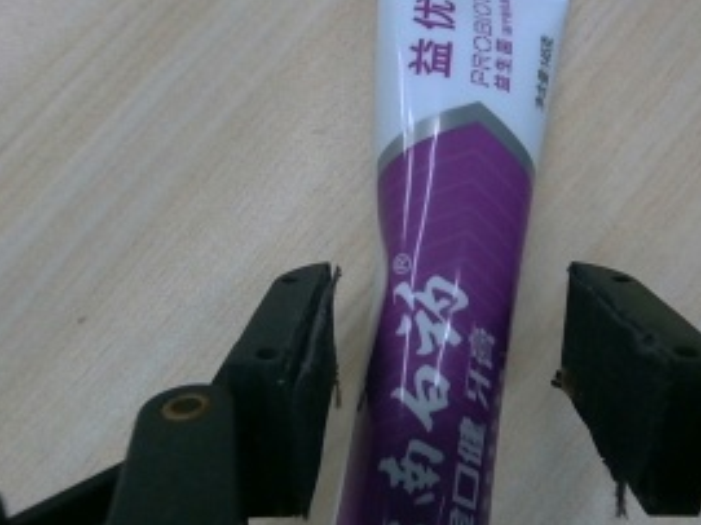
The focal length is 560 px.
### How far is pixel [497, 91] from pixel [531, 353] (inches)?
Around 2.2 inches

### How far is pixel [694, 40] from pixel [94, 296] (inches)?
Around 5.8 inches

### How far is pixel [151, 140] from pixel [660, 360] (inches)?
Around 4.5 inches

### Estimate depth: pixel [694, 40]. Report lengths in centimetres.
Around 12.3 centimetres

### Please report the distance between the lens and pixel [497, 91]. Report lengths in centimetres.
Around 11.4 centimetres

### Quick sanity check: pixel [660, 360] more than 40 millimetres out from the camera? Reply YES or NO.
YES

